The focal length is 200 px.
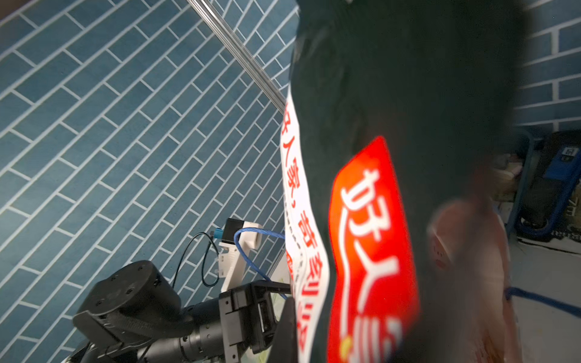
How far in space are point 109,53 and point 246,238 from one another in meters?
0.58

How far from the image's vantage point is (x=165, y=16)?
1.807ft

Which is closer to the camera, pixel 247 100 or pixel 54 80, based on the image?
pixel 54 80

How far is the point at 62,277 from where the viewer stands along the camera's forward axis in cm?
46.8

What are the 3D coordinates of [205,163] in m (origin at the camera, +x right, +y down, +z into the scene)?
(-0.271, -0.070, 0.628)

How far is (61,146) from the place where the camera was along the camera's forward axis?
455 mm

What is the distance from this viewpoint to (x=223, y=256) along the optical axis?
0.860 ft

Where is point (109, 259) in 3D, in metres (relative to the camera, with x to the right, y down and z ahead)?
(-0.463, 0.167, 0.513)

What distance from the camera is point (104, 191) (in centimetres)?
49.9

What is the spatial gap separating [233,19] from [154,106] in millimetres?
322

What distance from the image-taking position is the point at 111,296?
0.19 meters

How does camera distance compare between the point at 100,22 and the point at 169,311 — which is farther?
the point at 100,22

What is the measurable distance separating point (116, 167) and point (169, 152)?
12.2 centimetres

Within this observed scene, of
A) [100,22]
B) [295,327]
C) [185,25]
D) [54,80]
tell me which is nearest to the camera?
[295,327]

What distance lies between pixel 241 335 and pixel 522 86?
1.842ft

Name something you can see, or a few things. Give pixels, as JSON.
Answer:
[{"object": "green condiment packet", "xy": [408, 93]}]

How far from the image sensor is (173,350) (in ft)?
0.69

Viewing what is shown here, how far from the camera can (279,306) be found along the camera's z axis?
0.39m
